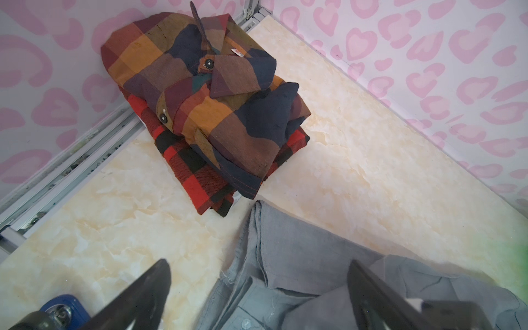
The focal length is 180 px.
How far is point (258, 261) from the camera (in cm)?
25.8
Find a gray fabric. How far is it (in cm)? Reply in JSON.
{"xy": [281, 288], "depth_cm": 25.0}
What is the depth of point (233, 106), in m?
0.263
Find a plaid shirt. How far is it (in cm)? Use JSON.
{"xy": [189, 64], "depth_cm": 25.4}
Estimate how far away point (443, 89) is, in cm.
44.6
